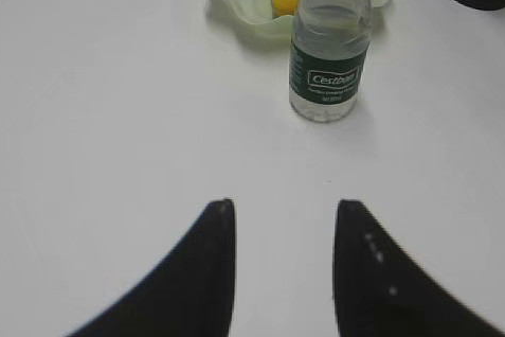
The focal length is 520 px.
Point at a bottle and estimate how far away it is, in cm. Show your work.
Location: (331, 21)
Opposite edges: (295, 18), (368, 25)
Apparent span = sqrt((368 - 295)^2 + (25 - 18)^2) = 73 px
True span ≈ 5.7 cm
Distance from the camera = focal length * true span / apparent span = 520 * 5.7 / 73 = 40.6 cm
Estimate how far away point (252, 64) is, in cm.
51.5
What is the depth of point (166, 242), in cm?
38.2
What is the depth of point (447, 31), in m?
0.56
